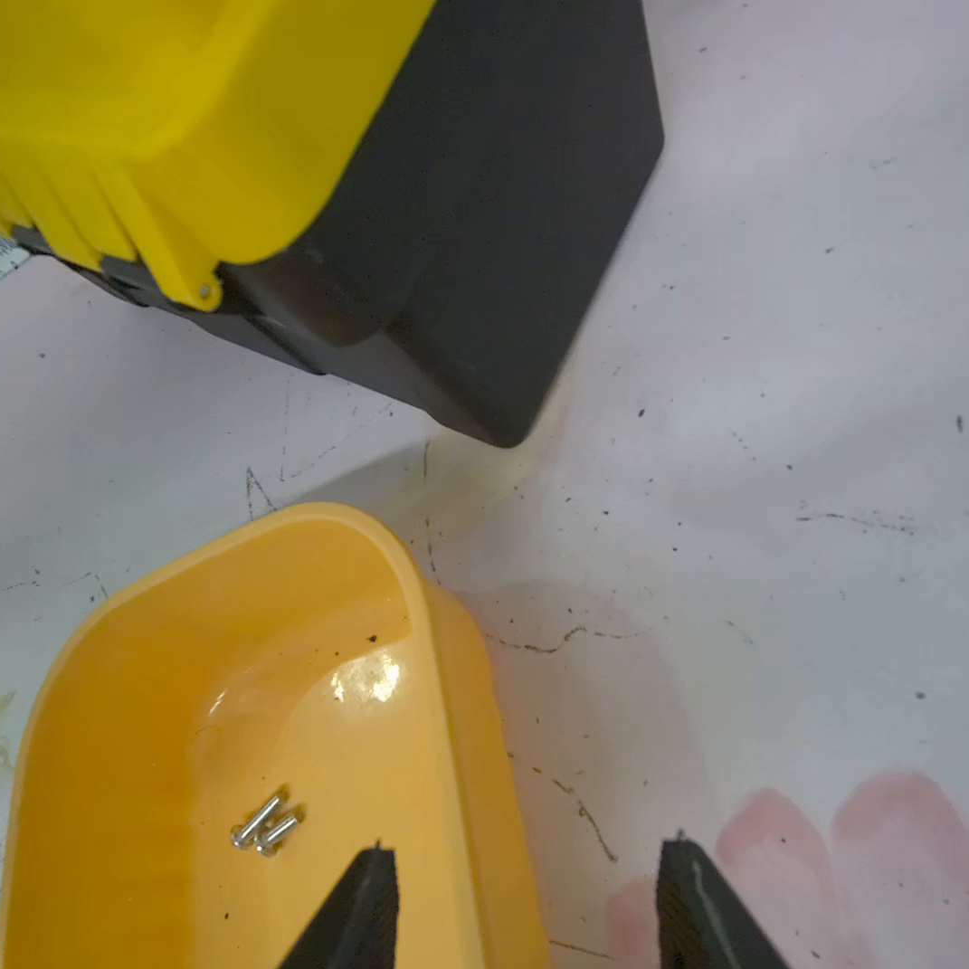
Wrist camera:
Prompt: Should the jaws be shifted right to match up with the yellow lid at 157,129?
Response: Nope

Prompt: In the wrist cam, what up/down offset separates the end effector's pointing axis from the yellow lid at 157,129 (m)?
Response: 0.098 m up

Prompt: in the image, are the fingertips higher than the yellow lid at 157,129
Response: Nope

